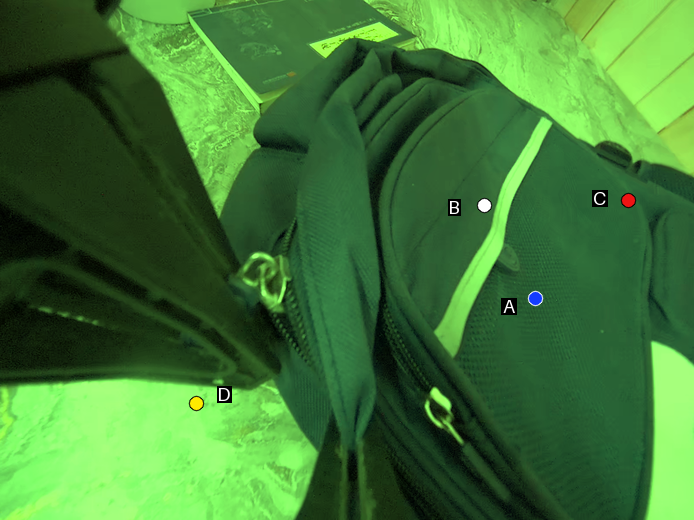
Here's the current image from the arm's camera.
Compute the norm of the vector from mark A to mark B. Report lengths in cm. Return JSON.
{"result_cm": 4.9}

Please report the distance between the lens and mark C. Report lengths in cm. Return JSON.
{"result_cm": 19.6}

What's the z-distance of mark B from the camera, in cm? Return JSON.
{"result_cm": 14.3}

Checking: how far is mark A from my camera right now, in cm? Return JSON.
{"result_cm": 13.9}

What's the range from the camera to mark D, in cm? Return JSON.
{"result_cm": 15.7}

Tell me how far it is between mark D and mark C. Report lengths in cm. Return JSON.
{"result_cm": 29.7}

